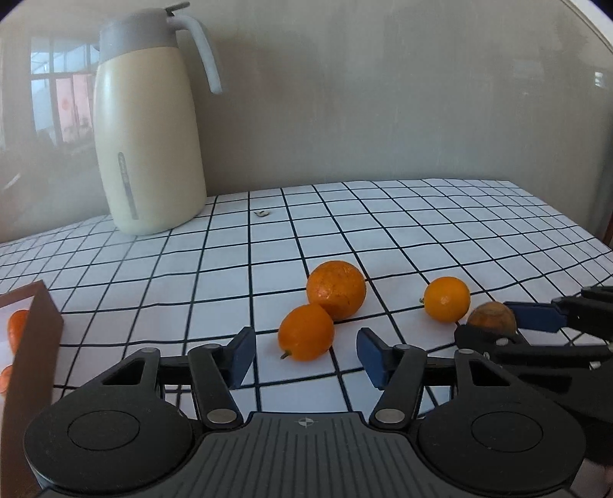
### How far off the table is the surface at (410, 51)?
Around 21.8cm

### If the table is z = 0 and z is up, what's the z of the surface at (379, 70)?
Around 17.7cm

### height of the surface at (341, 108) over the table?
Around 11.1cm

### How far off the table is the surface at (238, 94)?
Around 14.2cm

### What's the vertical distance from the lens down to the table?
Around 14.4cm

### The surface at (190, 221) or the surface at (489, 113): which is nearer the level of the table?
The surface at (190, 221)

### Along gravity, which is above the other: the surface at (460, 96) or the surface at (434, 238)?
The surface at (460, 96)

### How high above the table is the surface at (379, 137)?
Around 6.6cm

